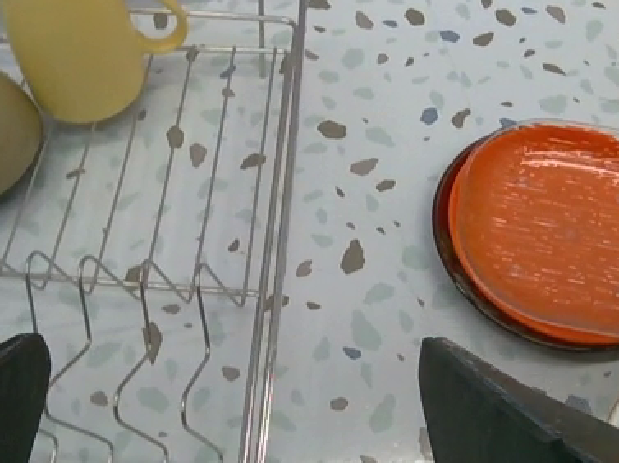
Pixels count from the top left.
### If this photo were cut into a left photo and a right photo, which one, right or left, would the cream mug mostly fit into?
left

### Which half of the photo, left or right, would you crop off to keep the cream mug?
right

